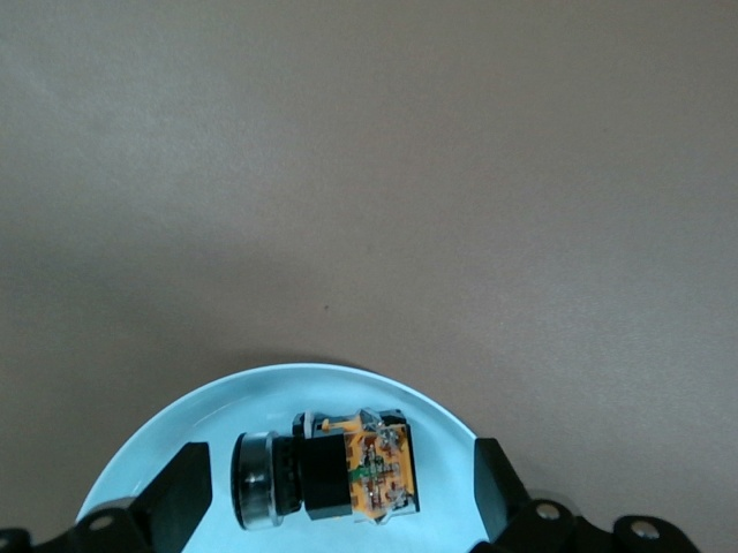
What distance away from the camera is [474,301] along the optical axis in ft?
0.637

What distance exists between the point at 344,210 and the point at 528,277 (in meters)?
0.086

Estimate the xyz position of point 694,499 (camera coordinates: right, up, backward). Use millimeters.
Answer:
(140, -95, -192)

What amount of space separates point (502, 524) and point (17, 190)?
0.743 feet

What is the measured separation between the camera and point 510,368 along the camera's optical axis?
0.194m

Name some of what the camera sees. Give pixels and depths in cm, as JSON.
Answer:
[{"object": "orange switch", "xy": [345, 466], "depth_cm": 16.4}, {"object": "pale blue saucer", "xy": [276, 392], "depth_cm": 18.4}]

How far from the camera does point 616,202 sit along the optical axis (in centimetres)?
19.7

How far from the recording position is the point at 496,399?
0.633ft

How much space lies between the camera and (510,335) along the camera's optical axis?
194 mm

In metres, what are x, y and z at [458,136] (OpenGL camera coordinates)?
(0.038, 0.064, -0.196)

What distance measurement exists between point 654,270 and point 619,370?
0.154 ft

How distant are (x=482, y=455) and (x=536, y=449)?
0.069m

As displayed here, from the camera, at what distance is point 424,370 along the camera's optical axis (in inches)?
7.60

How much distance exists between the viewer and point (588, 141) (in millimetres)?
197

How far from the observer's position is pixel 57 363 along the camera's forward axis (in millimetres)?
189
